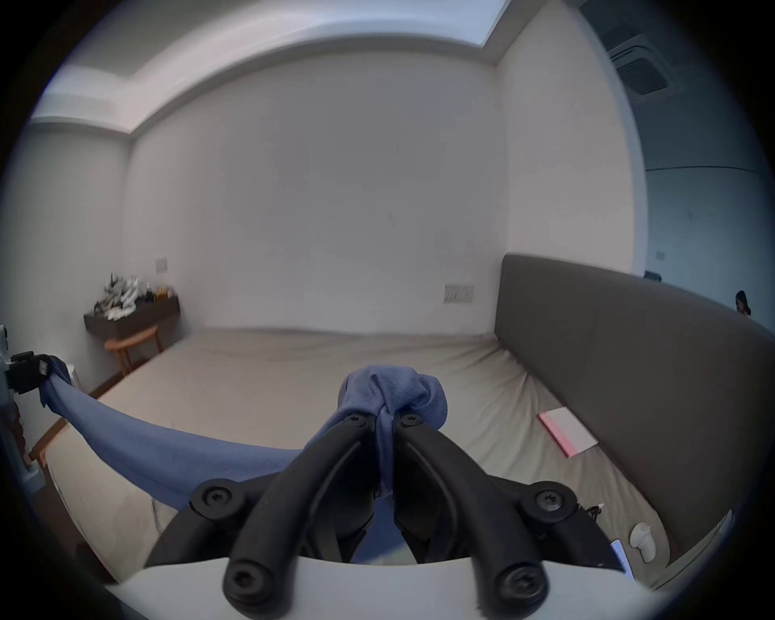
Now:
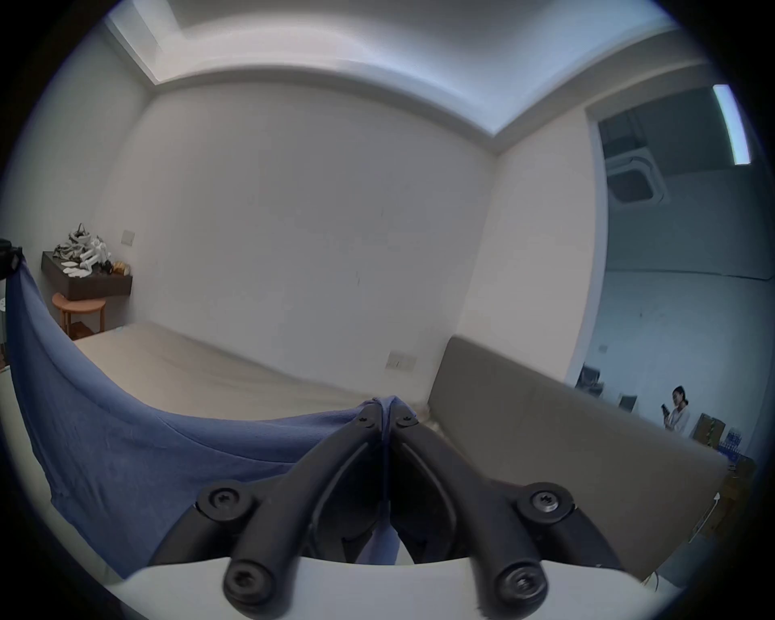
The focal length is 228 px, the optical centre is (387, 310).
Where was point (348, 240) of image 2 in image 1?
[372, 185]
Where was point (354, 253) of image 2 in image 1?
[381, 196]
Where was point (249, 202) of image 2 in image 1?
[263, 183]
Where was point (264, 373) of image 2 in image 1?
[324, 337]
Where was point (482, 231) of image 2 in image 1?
[507, 142]
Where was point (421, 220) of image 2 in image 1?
[440, 145]
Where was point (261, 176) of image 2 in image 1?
[266, 156]
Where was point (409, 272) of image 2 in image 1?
[443, 199]
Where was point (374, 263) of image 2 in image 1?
[405, 200]
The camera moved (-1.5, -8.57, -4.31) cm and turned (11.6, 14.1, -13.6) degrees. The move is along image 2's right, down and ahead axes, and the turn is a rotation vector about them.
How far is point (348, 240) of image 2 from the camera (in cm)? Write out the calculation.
Same point in image 1: (372, 185)
Lens distortion: too large to triangulate
Depth ≈ 124.9 cm
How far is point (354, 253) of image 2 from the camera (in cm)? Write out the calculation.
Same point in image 1: (381, 196)
Lens distortion: too large to triangulate
Depth ≈ 126.4 cm
